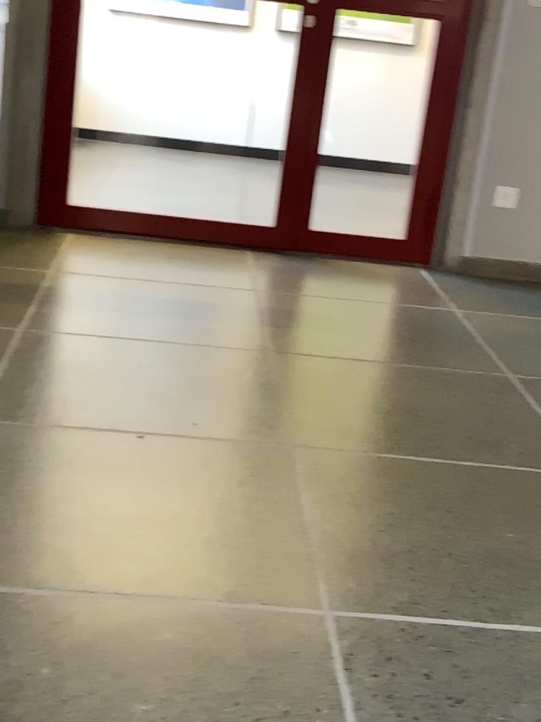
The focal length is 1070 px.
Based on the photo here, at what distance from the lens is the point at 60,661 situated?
1.64 metres

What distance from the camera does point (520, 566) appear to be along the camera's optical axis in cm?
209

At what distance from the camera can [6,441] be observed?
2.33m

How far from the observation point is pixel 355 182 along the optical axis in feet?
15.8

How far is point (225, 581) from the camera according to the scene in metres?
1.91

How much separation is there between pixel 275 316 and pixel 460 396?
75 cm

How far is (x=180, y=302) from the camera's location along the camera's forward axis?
3503mm

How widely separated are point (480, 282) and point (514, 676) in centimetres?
267

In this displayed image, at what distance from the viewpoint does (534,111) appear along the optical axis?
4.29 metres

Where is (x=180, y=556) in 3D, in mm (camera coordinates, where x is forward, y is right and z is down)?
(1972, -162, 350)

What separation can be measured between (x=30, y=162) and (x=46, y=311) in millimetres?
1188

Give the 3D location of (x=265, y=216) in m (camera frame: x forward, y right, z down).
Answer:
(4.49, -0.02, -0.61)

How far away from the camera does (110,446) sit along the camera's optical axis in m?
2.38

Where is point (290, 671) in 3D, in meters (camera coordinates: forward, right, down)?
(1.69, 0.03, 0.47)

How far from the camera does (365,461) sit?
248cm
